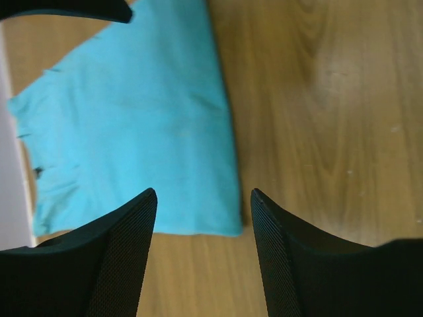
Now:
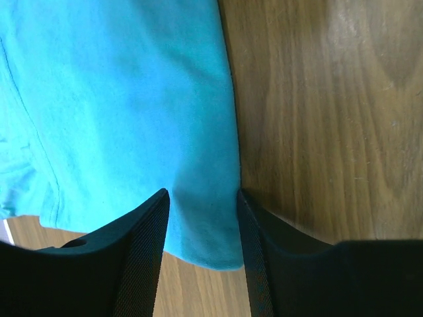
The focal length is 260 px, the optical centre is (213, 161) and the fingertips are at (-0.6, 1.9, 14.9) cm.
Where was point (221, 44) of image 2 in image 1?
[221, 86]
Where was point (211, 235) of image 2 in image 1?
[219, 212]
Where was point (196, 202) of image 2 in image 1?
[209, 190]
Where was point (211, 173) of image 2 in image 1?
[218, 172]
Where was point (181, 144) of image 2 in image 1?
[196, 154]
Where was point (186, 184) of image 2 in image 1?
[200, 180]
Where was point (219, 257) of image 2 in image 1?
[223, 226]
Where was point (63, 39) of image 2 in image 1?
[115, 87]
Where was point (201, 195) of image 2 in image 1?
[213, 186]
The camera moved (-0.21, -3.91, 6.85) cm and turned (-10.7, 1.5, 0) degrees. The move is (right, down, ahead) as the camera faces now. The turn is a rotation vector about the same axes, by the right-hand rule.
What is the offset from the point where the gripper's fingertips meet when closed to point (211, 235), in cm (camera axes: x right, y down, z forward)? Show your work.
In image 1: (219, 212)
Lens distortion: small
Corrected for the turn = (219, 212) rotated by (10.7, -1.5, 0) degrees = (212, 163)
Parallax in y = 163 − 235 = -72 px
Pixels from centre = 163 − 161 = 2 px
Depth = (focal length × move down − pixels from centre × move ahead) ÷ parallax = (260 × (-3.91) − 2 × 6.85) ÷ (-72) = (-1016.6 − 13.7) ÷ (-72) = -1030.3 ÷ (-72) = 14.3 cm
Right of the camera = (x − centre x) × depth ÷ focal length = (211 − 213) × 14.3 ÷ 260 = -0.1 cm
Down from the camera = (y − centre y) × depth ÷ focal length = (235 − 161) × 14.3 ÷ 260 = 4.1 cm
Offset = (right, down, depth) − fingertips = (-0.1, 4.1, 14.3) − (-0.6, 1.9, 14.9) = (0.5, 2.2, -0.6) cm
Between the fingers? yes
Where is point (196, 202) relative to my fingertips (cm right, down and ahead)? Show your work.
In image 1: (209, 190)
Lens distortion: small
Corrected for the turn = (209, 190) rotated by (10.7, -1.5, 0) degrees = (202, 141)
Parallax in y = 141 − 202 = -61 px
Pixels from centre = 141 − 161 = -20 px
Depth = (focal length × move down − pixels from centre × move ahead) ÷ parallax = (260 × (-3.91) − (-20) × 6.85) ÷ (-61) = (-1016.6 − (-137)) ÷ (-61) = -879.6 ÷ (-61) = 14.4 cm
Right of the camera = (x − centre x) × depth ÷ focal length = (196 − 213) × 14.4 ÷ 260 = -0.9 cm
Down from the camera = (y − centre y) × depth ÷ focal length = (202 − 161) × 14.4 ÷ 260 = 2.3 cm
Offset = (right, down, depth) − fingertips = (-0.9, 2.3, 14.4) − (-0.6, 1.9, 14.9) = (-0.3, 0.4, -0.5) cm
Between the fingers? yes
